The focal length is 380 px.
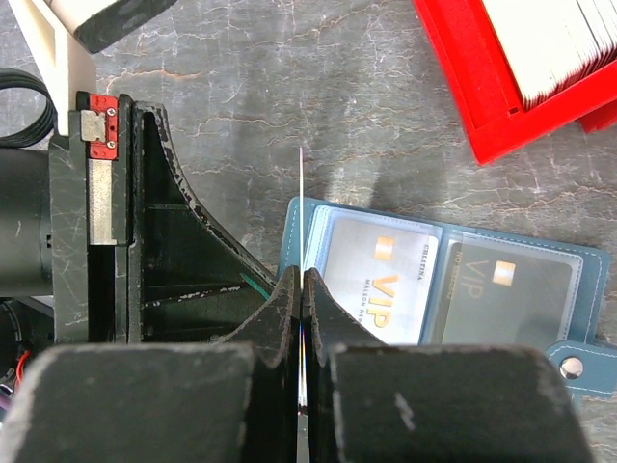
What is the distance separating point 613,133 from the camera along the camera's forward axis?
7.02 inches

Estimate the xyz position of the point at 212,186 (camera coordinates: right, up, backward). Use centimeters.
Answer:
(-6.3, 3.1, -25.1)

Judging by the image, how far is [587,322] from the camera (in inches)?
7.07

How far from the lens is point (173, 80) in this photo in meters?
0.264

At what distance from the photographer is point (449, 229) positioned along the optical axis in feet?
0.638

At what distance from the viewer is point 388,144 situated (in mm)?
213

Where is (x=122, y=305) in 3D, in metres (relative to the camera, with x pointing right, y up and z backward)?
(-0.070, -0.027, -0.142)

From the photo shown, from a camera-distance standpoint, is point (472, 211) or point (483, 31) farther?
point (472, 211)

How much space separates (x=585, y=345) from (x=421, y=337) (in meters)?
0.069

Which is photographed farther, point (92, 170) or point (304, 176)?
point (304, 176)

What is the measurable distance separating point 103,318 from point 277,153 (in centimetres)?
13.8

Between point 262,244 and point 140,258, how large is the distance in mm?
103

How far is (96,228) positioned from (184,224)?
37mm

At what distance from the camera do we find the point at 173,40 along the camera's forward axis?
265 mm

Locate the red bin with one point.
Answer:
(463,87)

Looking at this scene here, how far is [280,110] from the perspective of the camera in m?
0.236

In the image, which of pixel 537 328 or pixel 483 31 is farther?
pixel 537 328

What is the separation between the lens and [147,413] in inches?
1.20
